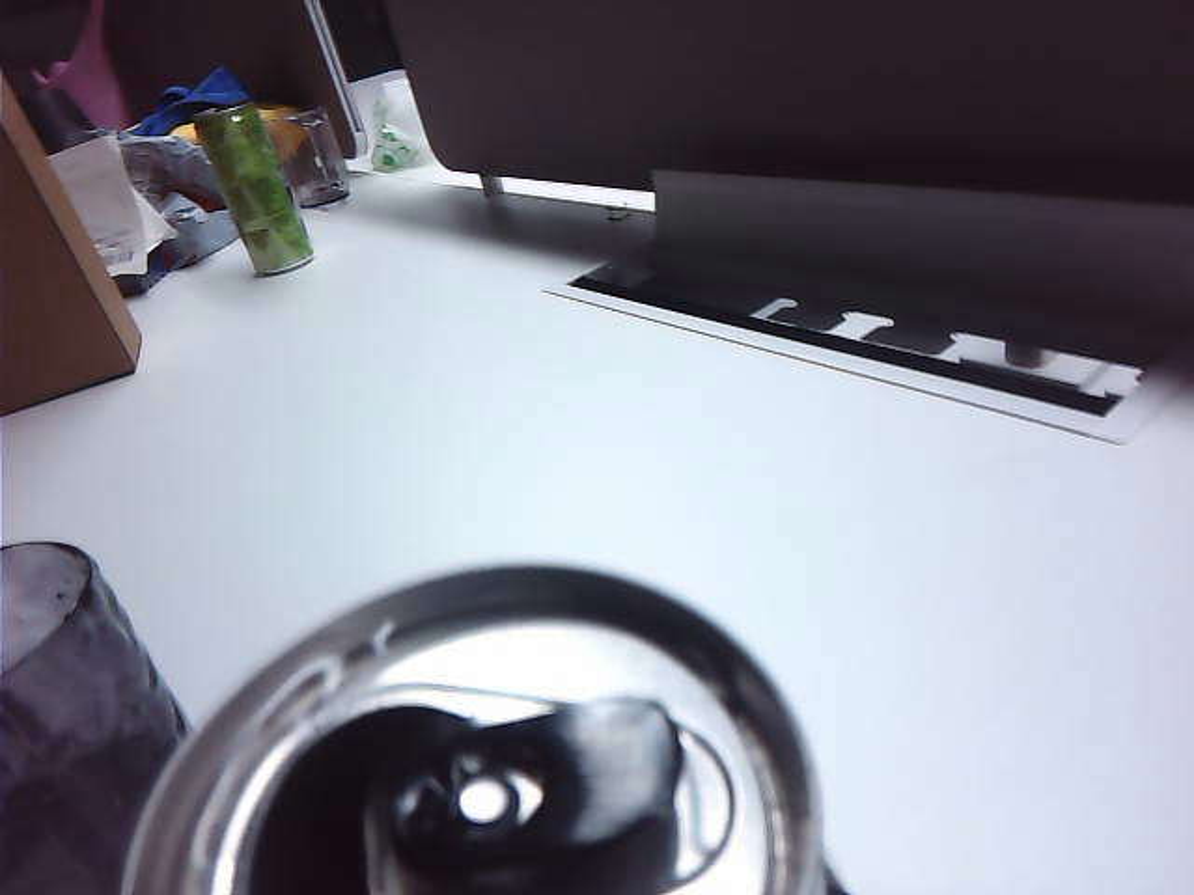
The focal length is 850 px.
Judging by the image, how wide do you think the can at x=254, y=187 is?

Somewhere near 5.2 cm.

